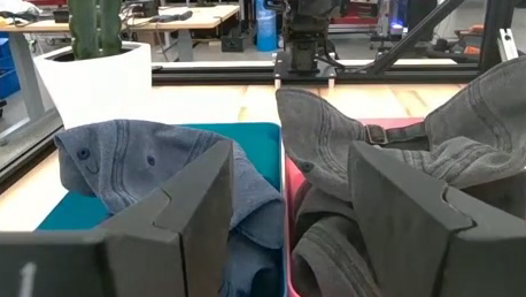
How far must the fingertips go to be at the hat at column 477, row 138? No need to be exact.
19cm
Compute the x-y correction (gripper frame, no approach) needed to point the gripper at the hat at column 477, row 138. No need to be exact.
right by 14cm; down by 6cm
